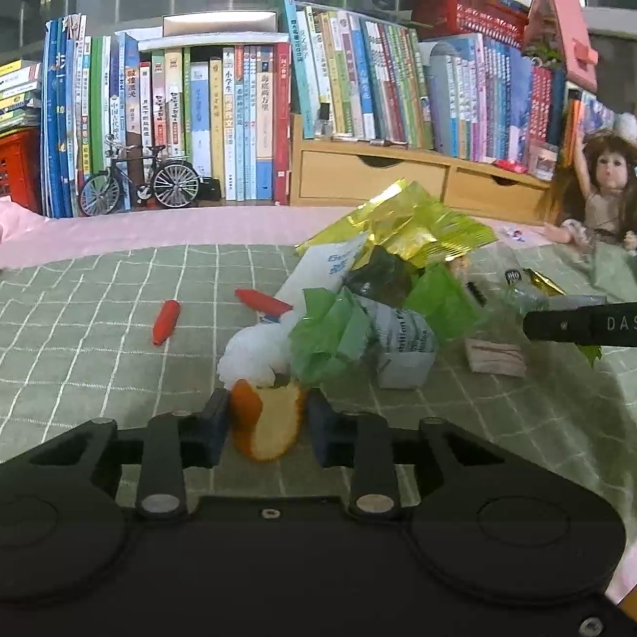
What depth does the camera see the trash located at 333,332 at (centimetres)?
Close to 16.9 centimetres.
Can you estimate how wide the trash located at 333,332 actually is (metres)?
0.039 metres or so.
